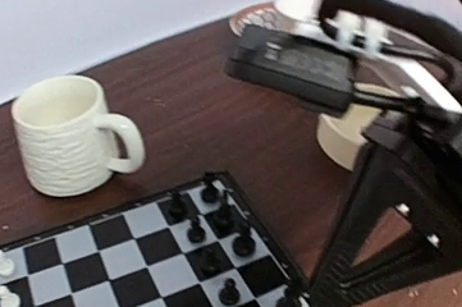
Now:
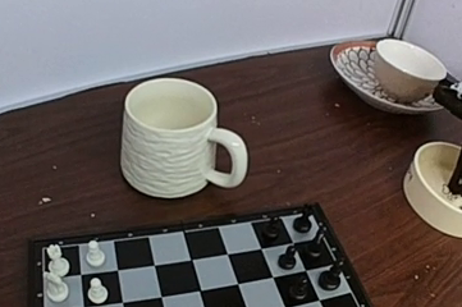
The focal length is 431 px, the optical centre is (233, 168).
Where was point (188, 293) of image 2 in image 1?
[98, 285]
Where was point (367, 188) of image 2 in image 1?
[282, 145]
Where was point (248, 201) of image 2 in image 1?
[156, 182]
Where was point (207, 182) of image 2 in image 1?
[111, 171]
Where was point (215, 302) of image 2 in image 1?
[125, 289]
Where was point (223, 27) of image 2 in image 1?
[120, 19]
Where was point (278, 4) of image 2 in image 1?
out of view
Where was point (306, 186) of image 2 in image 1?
[216, 155]
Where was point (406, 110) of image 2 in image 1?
hidden
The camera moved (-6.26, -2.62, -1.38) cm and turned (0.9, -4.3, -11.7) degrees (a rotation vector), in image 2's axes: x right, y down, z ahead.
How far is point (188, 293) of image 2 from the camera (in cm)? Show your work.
Same point in image 1: (98, 285)
Lens distortion: too large to triangulate
Depth ~ 33.9 cm
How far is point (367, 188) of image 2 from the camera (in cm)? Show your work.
Same point in image 1: (282, 145)
Lens distortion: too large to triangulate
Depth ~ 48.4 cm
